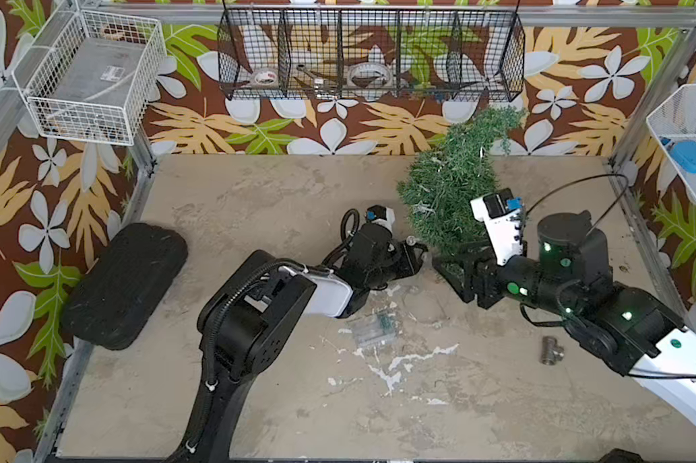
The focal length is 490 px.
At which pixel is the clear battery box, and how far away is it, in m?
(382, 328), 0.943 m
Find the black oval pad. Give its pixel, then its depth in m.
(115, 297), 0.918 m
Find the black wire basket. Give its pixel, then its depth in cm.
(284, 42), 98.1 cm
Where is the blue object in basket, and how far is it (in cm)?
(694, 159), 86.7 cm
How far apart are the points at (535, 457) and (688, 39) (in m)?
0.852
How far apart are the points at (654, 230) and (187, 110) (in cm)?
111.7
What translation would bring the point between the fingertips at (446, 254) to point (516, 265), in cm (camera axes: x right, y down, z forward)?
7.0, 0.4, -10.0
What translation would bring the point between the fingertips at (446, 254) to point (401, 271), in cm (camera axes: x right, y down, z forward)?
-4.8, 5.0, 20.1
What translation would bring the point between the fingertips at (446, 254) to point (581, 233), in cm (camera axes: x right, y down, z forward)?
11.2, -4.0, -18.8
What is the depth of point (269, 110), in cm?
116.2
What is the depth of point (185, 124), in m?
1.187
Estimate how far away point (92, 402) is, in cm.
87.3
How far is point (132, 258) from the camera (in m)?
0.978
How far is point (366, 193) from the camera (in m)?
1.162
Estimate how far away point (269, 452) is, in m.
0.812
